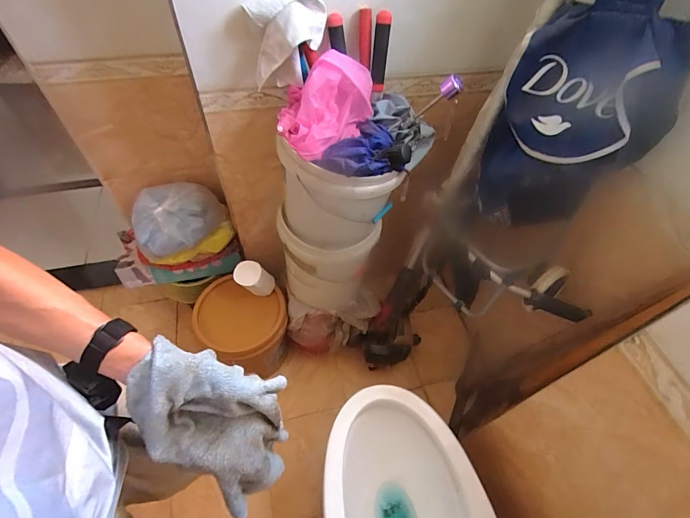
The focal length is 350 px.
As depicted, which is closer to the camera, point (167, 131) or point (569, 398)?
point (569, 398)

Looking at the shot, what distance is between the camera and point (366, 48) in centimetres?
81.6

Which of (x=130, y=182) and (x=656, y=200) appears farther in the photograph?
(x=130, y=182)

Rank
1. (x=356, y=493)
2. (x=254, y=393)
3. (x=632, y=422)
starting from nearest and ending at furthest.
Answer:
(x=254, y=393)
(x=632, y=422)
(x=356, y=493)

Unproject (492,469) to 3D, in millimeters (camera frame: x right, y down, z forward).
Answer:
(393, 563, 946)

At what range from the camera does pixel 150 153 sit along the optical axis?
1.104m

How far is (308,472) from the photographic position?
3.905 feet

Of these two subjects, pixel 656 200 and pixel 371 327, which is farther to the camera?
pixel 371 327

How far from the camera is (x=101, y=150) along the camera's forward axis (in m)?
1.084

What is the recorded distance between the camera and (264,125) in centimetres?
86.4

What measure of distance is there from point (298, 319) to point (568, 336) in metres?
0.749

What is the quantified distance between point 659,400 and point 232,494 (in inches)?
22.99

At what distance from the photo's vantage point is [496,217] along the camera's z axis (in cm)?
84.2

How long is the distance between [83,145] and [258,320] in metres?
0.745

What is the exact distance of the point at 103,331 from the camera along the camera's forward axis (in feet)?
1.285

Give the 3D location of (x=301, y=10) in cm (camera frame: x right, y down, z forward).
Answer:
(-8.0, -46.0, 65.5)

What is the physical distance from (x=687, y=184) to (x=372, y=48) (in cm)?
66.4

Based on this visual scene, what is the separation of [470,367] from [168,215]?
46.65 inches

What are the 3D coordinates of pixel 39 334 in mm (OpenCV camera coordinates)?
(-325, 80, 377)

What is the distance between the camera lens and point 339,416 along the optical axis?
0.921 meters

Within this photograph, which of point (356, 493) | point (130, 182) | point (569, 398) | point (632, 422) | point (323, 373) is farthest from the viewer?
point (323, 373)

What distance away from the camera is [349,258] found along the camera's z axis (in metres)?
0.927

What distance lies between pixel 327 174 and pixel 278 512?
1.062 meters
